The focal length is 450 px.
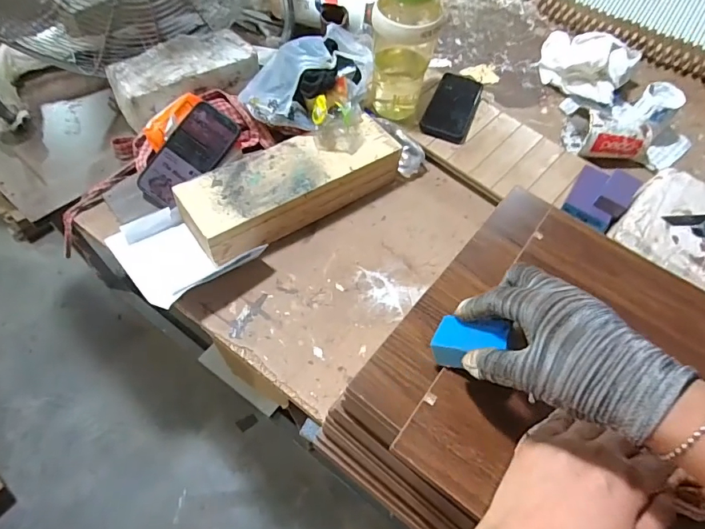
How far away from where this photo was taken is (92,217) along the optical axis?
667 millimetres

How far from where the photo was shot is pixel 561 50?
0.931 m

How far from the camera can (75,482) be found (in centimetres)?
125.6

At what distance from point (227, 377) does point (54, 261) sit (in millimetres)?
810

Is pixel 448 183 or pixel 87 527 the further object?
pixel 87 527

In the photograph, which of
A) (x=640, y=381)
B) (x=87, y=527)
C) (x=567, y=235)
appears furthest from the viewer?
(x=87, y=527)

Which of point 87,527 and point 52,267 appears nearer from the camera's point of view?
point 87,527

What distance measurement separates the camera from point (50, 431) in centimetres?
132.8

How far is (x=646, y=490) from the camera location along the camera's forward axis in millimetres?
284

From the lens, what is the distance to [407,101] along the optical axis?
0.781 m

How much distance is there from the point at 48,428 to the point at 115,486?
0.282m

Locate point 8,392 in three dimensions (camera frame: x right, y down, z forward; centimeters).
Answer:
(-105.7, 39.4, 137.5)

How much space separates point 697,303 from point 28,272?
1.889 m

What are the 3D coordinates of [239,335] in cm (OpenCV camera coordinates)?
(-14.7, 9.2, 58.4)

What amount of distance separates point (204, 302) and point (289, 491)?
89.6 centimetres

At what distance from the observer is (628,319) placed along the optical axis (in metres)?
0.431

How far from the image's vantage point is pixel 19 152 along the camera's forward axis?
72.9 cm

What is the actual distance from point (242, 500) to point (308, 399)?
0.908m

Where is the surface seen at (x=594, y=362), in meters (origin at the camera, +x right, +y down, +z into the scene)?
(0.142, 0.058, 0.263)

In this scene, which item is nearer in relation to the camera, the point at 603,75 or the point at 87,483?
the point at 603,75

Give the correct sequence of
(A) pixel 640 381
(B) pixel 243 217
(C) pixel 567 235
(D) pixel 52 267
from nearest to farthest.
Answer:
1. (A) pixel 640 381
2. (C) pixel 567 235
3. (B) pixel 243 217
4. (D) pixel 52 267

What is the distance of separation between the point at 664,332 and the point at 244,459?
119.0cm

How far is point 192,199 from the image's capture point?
0.618 metres
